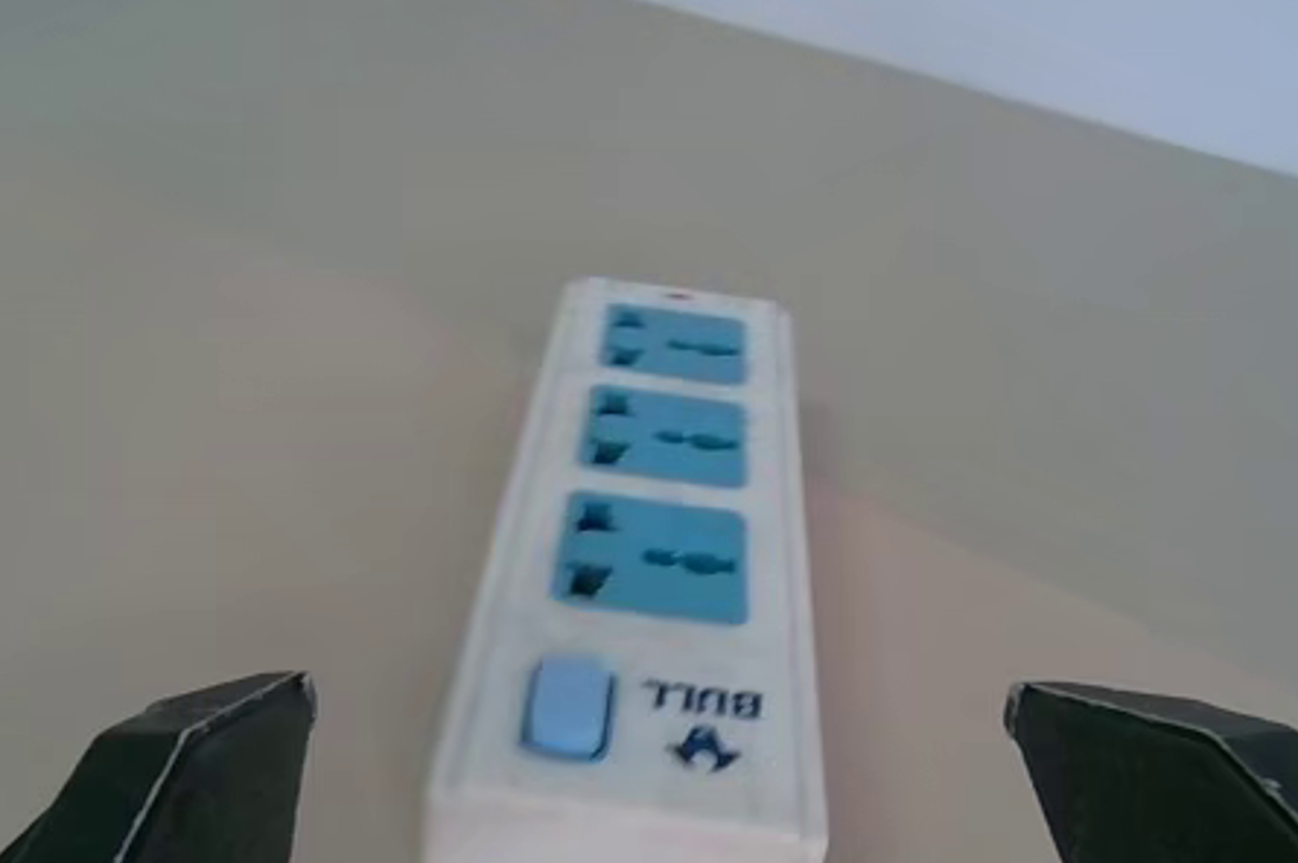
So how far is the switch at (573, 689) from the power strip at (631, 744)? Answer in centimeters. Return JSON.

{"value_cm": 1.3}

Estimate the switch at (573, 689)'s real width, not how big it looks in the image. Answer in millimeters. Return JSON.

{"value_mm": 13}

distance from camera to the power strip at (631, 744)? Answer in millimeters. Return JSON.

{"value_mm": 182}

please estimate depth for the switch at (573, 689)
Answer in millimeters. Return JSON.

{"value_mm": 186}

